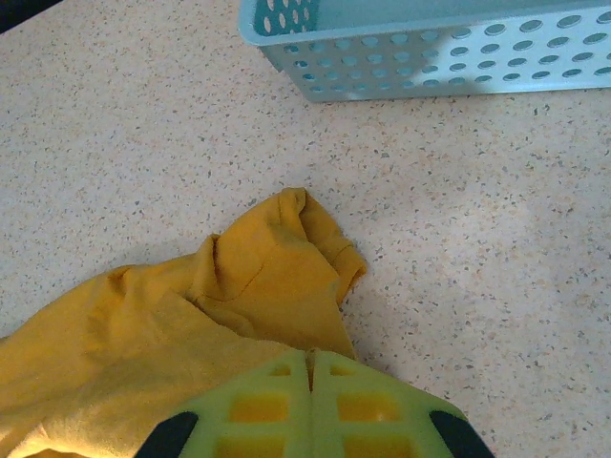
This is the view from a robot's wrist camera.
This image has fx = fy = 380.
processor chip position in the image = Can't see any processor chip
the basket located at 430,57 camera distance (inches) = 7.9
